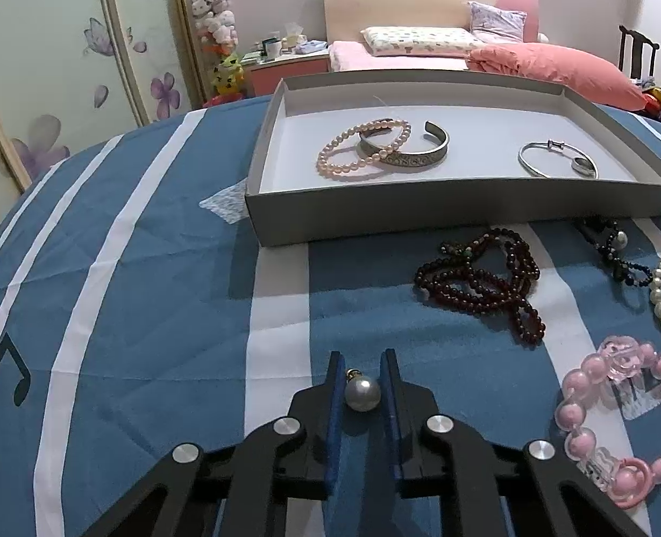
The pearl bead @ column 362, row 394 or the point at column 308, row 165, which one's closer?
The closer one is the pearl bead @ column 362, row 394.
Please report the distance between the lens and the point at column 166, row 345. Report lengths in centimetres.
14.3 centimetres.
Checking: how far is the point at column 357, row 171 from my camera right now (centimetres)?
The camera is 21.6 centimetres from the point at column 357, row 171.
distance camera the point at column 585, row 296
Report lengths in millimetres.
About 133 millimetres.
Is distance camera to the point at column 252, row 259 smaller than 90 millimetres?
No
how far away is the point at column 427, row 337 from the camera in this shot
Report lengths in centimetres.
Roughly 13.3 centimetres.
